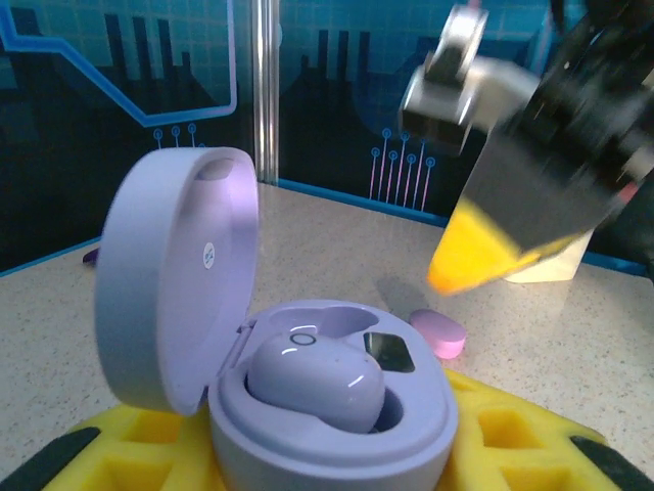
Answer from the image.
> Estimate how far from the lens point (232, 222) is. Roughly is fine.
9 cm
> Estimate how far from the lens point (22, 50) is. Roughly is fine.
47 cm
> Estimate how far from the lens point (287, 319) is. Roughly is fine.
9 cm
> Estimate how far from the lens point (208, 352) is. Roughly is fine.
7 cm
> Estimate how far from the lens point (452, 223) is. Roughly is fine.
18 cm
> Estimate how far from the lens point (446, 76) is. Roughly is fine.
22 cm
